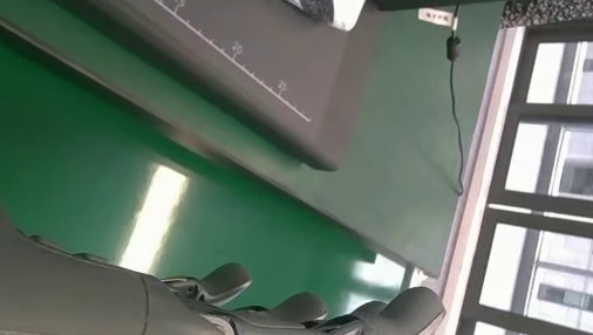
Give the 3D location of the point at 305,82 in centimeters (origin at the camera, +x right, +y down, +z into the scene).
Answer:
(0.7, -6.2, 37.0)

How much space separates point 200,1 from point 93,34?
0.203ft

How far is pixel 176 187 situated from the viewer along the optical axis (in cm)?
39.2

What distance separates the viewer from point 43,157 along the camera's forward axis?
317 millimetres

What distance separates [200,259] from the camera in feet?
1.372

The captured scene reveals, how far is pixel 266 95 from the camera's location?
343 millimetres

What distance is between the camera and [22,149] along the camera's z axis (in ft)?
1.009

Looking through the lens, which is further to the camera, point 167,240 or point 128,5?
point 167,240

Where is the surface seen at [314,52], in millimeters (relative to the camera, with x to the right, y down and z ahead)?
(14, -85, 373)

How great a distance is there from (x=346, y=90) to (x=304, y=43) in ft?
0.212

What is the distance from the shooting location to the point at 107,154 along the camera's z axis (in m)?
0.347

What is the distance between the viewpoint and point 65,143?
1.068ft

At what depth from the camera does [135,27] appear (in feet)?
0.875

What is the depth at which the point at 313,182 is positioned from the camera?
447 mm

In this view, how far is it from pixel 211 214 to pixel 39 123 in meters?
0.155

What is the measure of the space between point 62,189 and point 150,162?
0.215ft

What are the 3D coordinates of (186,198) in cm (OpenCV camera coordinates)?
(-8.6, 2.5, 40.1)

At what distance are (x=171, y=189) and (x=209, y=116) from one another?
0.247 ft

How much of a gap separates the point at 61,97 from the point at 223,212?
162mm
